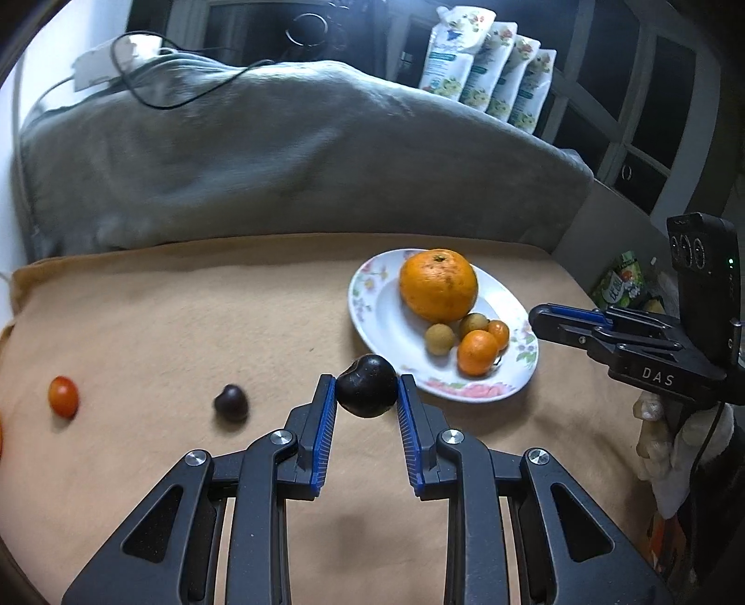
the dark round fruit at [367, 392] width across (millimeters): 26
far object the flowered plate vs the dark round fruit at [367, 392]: flowered plate
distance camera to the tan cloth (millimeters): 212
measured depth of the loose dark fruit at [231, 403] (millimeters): 159
